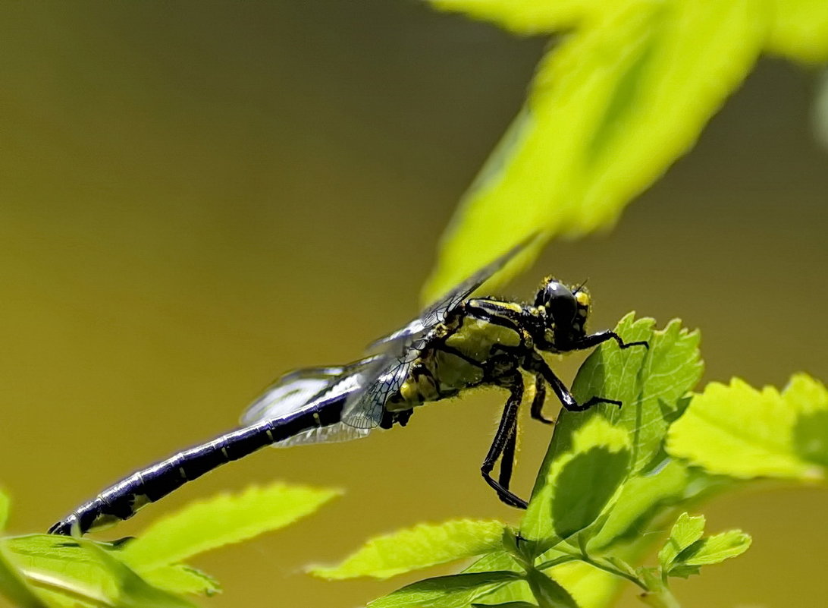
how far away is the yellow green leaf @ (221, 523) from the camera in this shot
Looking through the camera, the yellow green leaf @ (221, 523) is about 3.1 inches away.
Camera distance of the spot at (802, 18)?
From the lens, the spot at (802, 18) is about 2.5 inches away.
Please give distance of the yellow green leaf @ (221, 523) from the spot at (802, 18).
Measured point to point, the yellow green leaf @ (221, 523) and the spot at (802, 18) are 1.9 inches apart.
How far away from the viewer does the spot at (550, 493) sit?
Seen from the camera, the spot at (550, 493) lies at a depth of 2.9 inches.
